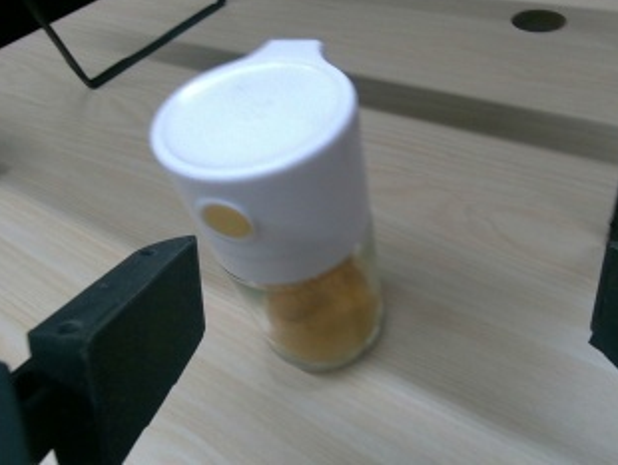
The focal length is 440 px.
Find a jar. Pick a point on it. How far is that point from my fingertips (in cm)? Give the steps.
Where the fingertips would meet: at (390, 250), depth ≈ 11.2 cm
Jar: at (278, 196), depth ≈ 13.0 cm
Ahead = object depth − fingertip depth = 13.0 − 11.2 = 1.8 cm
Right of the fingertips ≈ -3.2 cm
Down from the fingertips ≈ -1.5 cm
Total distance = √(ahead² + right² + down²) = √(1.8² + (-3.2)² + (-1.5)²) = 4.0 cm
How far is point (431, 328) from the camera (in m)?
0.221
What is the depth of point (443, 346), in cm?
21.4
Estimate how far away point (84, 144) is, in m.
0.364
